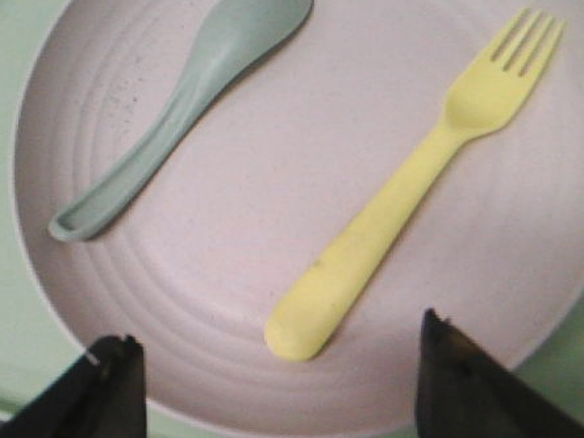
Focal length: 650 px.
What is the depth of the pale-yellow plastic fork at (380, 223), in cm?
23.9
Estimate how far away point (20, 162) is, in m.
0.255
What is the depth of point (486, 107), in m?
0.245
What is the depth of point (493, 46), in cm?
25.2
